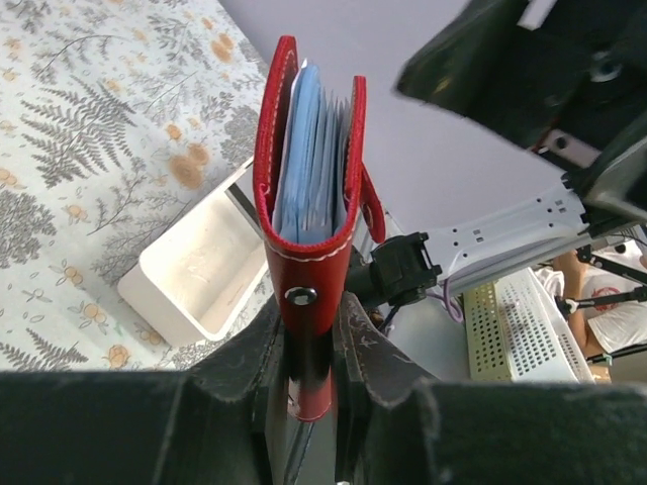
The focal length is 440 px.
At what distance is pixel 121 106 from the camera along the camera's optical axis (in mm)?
482

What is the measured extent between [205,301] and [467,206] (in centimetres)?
61.2

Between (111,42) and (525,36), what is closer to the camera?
(525,36)

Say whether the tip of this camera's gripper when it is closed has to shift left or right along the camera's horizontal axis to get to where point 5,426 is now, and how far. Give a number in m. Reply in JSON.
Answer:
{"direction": "left", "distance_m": 0.019}

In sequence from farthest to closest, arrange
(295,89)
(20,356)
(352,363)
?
1. (20,356)
2. (295,89)
3. (352,363)

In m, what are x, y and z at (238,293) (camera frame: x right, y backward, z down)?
(-0.085, -0.430, 0.051)

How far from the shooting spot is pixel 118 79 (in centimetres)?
49.5

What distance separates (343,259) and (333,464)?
46.5 centimetres

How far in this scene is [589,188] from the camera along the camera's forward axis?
5.59 inches

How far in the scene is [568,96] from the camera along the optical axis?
0.206 metres

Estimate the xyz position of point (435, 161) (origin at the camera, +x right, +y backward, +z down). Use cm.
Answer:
(21.6, -84.6, -15.8)

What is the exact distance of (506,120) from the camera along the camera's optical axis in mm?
222

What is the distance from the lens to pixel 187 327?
0.365 meters

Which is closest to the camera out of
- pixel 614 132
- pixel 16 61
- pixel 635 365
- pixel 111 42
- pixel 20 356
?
pixel 614 132

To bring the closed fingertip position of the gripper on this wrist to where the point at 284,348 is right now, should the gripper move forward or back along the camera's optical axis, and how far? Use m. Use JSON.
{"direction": "back", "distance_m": 0.049}

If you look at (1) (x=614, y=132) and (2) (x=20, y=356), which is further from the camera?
(2) (x=20, y=356)

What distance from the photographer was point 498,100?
224mm

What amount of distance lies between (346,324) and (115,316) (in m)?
0.328

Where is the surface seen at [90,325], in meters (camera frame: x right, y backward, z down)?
(-0.192, -0.352, 0.069)

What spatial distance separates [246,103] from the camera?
26.89 inches

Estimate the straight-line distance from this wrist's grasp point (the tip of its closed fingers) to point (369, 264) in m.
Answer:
0.465

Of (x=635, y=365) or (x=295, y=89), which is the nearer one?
(x=295, y=89)

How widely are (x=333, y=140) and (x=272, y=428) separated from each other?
6.6cm

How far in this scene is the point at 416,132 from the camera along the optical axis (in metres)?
0.826

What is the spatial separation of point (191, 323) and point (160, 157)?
22.9 cm

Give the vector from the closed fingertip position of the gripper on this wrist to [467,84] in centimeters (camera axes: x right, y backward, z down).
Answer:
(7.2, -5.8, -9.6)

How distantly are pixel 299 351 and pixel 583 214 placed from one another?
1.732 ft
